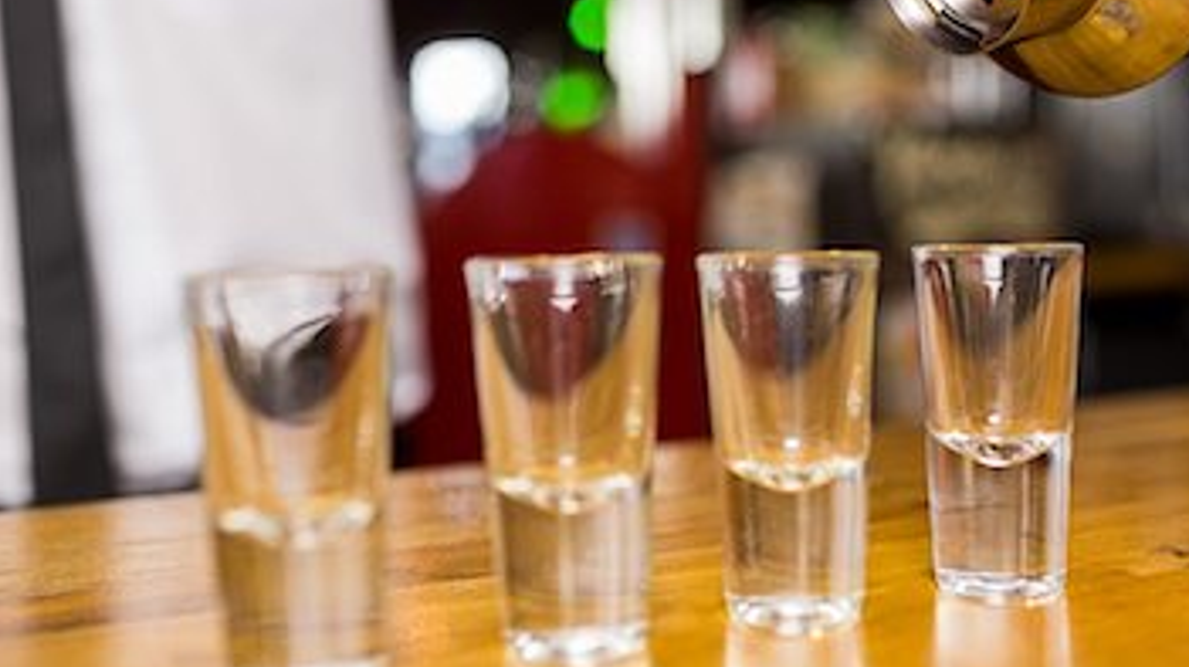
Estimate, in the real 3D scene, the distance from the glass rim seen at column 289, row 275 to the shot glass with clear liquid seen at column 296, row 479. Reply in plain English. -> Roughly 4.1 cm.
What's the physical length of the glass rim seen at column 289, row 275? Reply in plain English. -> Looks like 4.2 cm.
What's the depth to the shot glass with clear liquid seen at column 296, row 479? Reply in plain English. -> Looks like 52.6 cm.
